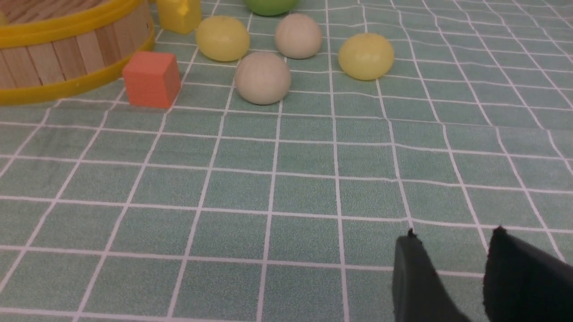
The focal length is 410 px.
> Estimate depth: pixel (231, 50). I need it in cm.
About 41.1 cm
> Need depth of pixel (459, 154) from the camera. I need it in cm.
About 33.4 cm
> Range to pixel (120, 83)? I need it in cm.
About 38.5 cm
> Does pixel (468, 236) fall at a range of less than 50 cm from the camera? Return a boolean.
True
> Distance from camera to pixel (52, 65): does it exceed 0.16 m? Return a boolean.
True
